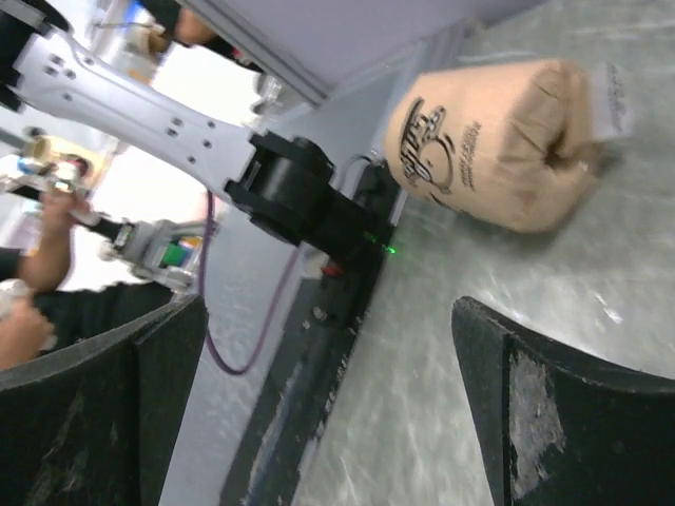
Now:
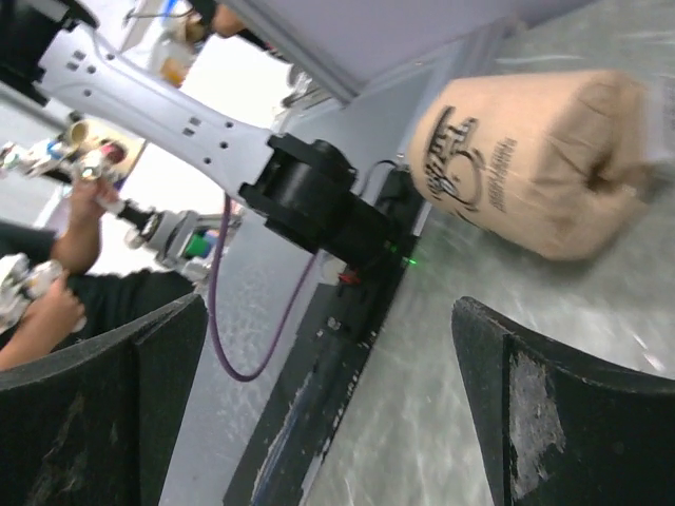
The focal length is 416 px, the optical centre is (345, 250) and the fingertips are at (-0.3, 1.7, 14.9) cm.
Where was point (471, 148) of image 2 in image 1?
[442, 134]
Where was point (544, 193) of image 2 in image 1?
[510, 170]
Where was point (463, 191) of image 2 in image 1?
[436, 174]
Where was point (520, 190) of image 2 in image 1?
[488, 168]
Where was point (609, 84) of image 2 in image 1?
[560, 71]
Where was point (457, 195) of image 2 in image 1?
[431, 179]
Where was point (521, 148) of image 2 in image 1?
[486, 130]
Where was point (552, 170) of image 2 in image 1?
[515, 148]
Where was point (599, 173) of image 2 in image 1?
[556, 151]
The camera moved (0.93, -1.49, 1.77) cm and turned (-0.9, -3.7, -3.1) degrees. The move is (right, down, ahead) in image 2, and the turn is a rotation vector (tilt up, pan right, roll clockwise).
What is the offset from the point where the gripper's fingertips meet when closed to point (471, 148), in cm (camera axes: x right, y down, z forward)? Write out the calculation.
Match in image 1: (442, 134)
Lens distortion: small
With the camera's turn undone = (442, 134) rotated by (0.9, 3.7, 3.1) degrees = (478, 131)
Disparity in y = 131 - 148 = -17 px
Pixels from centre = 131 - 250 = -119 px
Depth = (focal length × move down - pixels from centre × move ahead) / disparity = (416 × (-1.49) - (-119) × 1.77) / (-17) = (-619.84 - (-210.63)) / (-17) = -409.21 / (-17) = 24.1 cm
Right of the camera = (x - centre x) × depth / focal length = (471 - 345) × 24.1 / 416 = 7.3 cm
Down from the camera = (y - centre y) × depth / focal length = (148 - 250) × 24.1 / 416 = -5.9 cm
Offset = (right, down, depth) - fingertips = (7.3, -5.9, 24.1) - (-0.3, 1.7, 14.9) = (7.6, -7.6, 9.2) cm
Would closing now pinch that exact spot? no
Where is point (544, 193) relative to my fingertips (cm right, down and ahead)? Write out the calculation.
Match in image 1: (510, 170)
Lens distortion: small
With the camera's turn undone = (510, 170) rotated by (0.9, 3.7, 3.1) degrees = (547, 171)
Disparity in y = 171 - 193 = -22 px
Pixels from centre = 171 - 250 = -79 px
Depth = (focal length × move down - pixels from centre × move ahead) / disparity = (416 × (-1.49) - (-79) × 1.77) / (-22) = (-619.84 - (-139.83)) / (-22) = -480.01 / (-22) = 21.8 cm
Right of the camera = (x - centre x) × depth / focal length = (544 - 345) × 21.8 / 416 = 10.4 cm
Down from the camera = (y - centre y) × depth / focal length = (193 - 250) × 21.8 / 416 = -3.0 cm
Offset = (right, down, depth) - fingertips = (10.4, -3.0, 21.8) - (-0.3, 1.7, 14.9) = (10.7, -4.7, 6.9) cm
Would closing now pinch that exact spot? no
